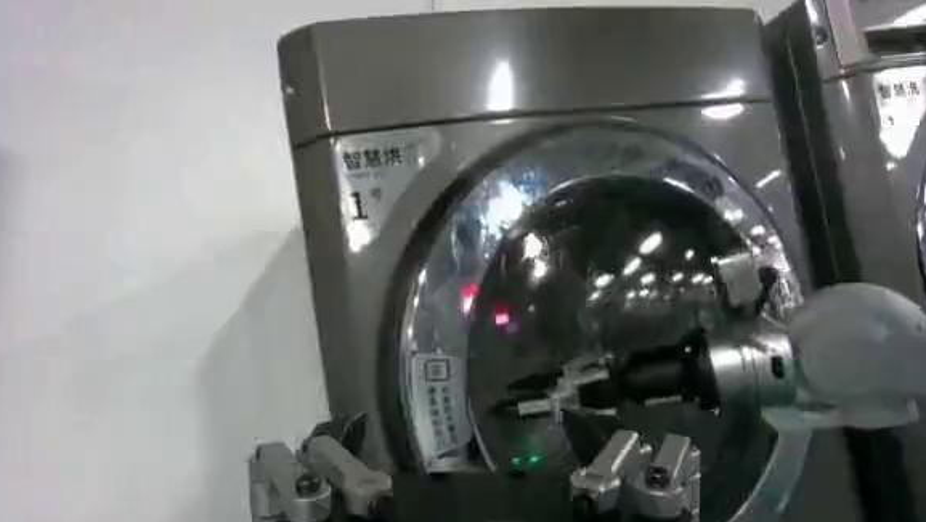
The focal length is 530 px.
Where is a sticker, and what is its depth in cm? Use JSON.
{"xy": [905, 87], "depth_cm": 74.8}
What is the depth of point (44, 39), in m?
1.191
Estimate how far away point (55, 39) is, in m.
1.196
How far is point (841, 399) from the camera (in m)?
0.423
